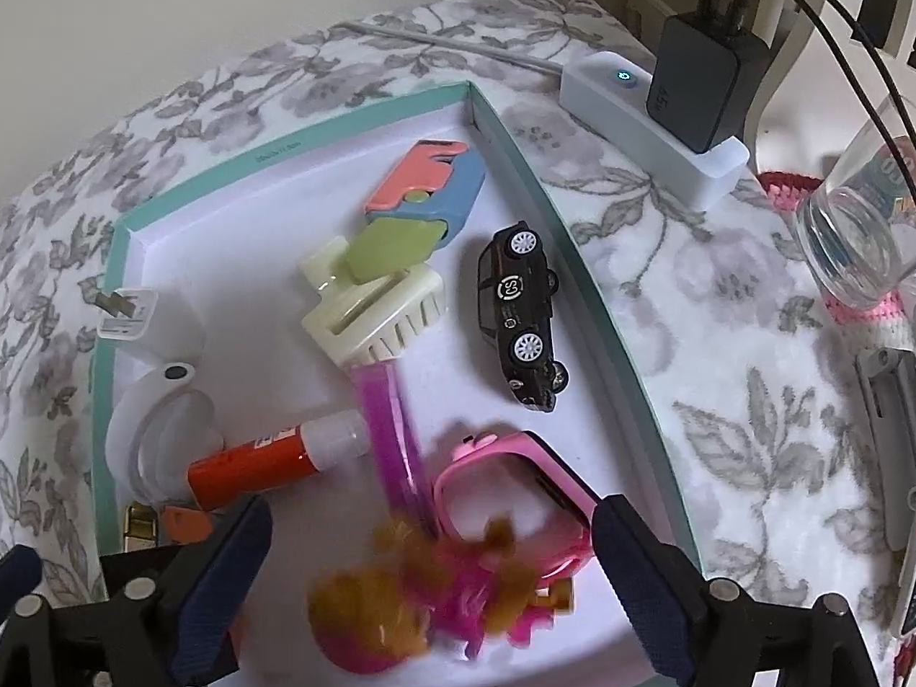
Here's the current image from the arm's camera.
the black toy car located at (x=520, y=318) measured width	2.8 cm
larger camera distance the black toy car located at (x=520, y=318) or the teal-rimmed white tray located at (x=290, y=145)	The teal-rimmed white tray
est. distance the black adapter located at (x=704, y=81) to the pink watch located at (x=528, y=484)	19.4 cm
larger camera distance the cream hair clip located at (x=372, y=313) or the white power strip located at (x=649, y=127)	The white power strip
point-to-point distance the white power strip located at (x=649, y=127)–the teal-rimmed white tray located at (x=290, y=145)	19.8 cm
